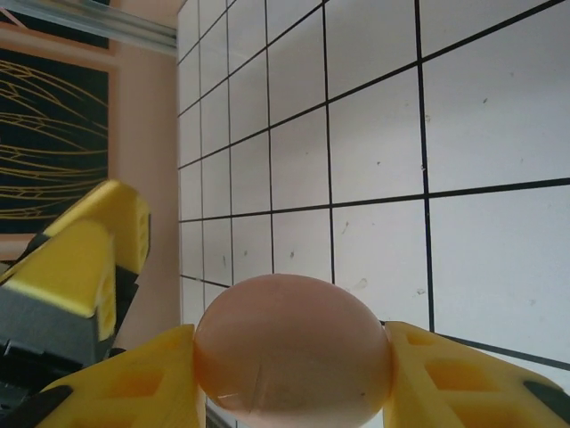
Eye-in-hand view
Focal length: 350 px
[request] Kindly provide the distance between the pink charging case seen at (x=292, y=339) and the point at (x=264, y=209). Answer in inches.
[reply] 14.1
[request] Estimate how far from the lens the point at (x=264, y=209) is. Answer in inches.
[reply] 16.8
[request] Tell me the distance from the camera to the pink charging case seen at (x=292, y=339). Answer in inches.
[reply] 2.9
